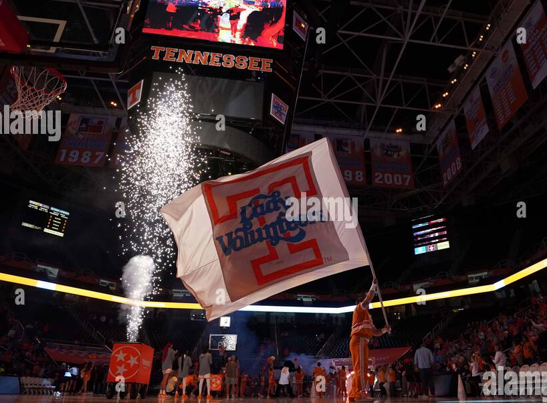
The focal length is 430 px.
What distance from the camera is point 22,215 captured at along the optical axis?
26381mm

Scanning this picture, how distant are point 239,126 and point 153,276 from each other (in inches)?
861

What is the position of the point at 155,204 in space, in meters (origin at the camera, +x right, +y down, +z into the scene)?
(-7.15, 0.30, 27.49)

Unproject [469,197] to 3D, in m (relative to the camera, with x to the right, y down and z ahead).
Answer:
(11.96, -0.22, 25.06)

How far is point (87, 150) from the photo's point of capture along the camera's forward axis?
17917 millimetres

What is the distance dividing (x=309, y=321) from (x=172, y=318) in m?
9.33

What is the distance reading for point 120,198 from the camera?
29.2 metres

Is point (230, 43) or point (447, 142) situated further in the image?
point (447, 142)

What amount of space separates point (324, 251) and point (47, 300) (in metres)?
26.2

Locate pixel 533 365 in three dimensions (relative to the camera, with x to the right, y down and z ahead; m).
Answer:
(7.19, 4.52, 10.76)

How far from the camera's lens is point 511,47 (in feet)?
42.7

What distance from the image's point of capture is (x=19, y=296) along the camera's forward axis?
2405 centimetres

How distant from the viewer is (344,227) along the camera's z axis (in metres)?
4.49

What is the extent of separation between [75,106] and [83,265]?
1122cm

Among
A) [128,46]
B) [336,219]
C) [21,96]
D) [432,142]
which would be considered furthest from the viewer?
[432,142]

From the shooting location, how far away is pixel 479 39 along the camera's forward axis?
16.0m

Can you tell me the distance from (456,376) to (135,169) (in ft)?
59.5

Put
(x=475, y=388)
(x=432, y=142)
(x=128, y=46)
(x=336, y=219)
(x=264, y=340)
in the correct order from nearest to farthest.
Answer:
(x=336, y=219)
(x=128, y=46)
(x=475, y=388)
(x=432, y=142)
(x=264, y=340)

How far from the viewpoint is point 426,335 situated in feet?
79.8

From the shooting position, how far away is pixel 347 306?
28254 millimetres

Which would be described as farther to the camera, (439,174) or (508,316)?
(439,174)

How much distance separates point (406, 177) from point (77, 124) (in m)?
13.8
